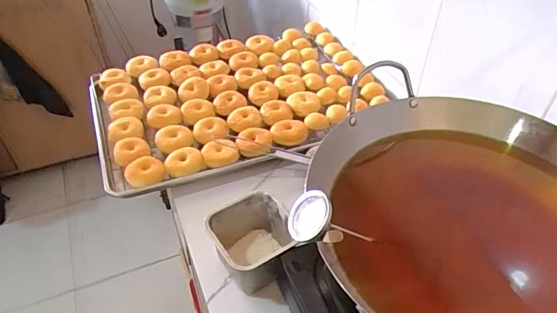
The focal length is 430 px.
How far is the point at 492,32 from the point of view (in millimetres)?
668

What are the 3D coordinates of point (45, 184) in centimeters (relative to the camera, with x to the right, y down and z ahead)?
(-87.4, 10.6, 160.4)

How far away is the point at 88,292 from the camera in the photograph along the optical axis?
140.2cm

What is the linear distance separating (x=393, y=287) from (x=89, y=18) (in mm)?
1389

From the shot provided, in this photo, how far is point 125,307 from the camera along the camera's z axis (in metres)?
1.36

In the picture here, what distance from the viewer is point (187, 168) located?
30.68 inches

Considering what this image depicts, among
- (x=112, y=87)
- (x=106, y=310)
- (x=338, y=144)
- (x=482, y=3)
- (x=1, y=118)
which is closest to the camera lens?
(x=338, y=144)

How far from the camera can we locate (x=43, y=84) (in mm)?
1489

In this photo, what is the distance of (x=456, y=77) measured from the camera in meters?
0.75

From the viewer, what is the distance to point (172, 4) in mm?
1360

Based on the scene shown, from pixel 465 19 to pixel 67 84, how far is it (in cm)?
132.8

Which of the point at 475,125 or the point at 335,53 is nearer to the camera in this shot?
the point at 475,125

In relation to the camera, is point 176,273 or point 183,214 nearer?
point 183,214

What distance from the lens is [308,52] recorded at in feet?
3.40

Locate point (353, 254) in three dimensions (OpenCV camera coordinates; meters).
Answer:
(0.082, 0.107, 0.467)

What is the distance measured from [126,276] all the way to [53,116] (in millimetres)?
629

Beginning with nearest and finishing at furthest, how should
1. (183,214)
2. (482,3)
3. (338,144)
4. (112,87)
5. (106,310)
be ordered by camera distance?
(338,144) → (482,3) → (183,214) → (112,87) → (106,310)

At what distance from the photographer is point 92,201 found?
1.59m

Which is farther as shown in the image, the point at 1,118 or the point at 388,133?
the point at 1,118

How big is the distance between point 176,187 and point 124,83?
0.32 metres

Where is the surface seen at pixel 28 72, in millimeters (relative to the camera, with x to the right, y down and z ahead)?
(-854, -286, 1460)

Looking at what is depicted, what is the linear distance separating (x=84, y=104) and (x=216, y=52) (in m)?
0.73

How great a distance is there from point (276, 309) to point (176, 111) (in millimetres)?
460
